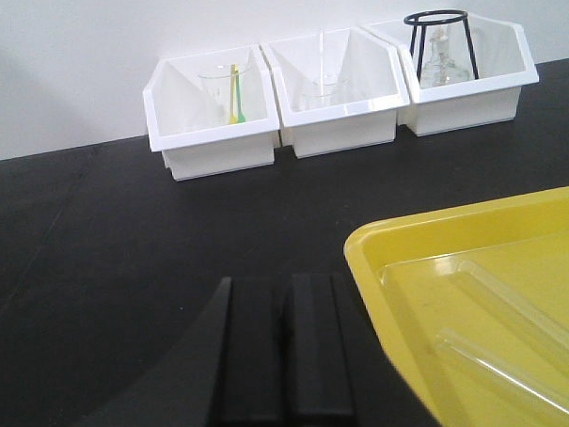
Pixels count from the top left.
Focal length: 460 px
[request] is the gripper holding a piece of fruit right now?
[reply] No, there's no fruit in the gripper.
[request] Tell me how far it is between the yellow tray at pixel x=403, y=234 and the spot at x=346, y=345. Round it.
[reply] About 12 inches.
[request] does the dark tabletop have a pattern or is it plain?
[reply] plain, no bold pattern
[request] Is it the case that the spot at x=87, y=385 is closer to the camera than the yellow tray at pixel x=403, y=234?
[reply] Yes.
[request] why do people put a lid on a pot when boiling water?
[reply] It traps heat so the water boils faster.
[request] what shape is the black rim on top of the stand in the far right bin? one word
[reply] Round
